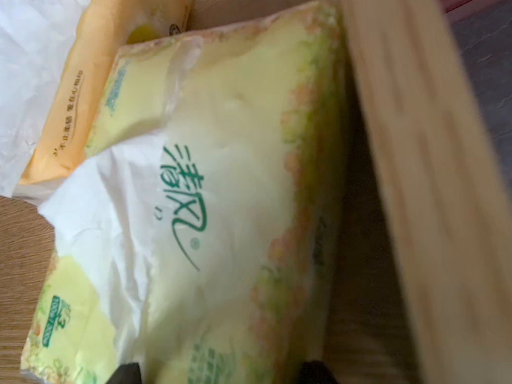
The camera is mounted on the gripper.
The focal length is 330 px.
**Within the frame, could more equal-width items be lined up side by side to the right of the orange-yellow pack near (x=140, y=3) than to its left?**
Yes

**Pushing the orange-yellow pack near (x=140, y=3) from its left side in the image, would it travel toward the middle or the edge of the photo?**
The middle

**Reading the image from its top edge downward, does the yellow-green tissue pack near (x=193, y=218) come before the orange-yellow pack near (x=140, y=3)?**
No

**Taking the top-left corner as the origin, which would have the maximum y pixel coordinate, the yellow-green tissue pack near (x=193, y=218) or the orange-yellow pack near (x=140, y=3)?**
The yellow-green tissue pack

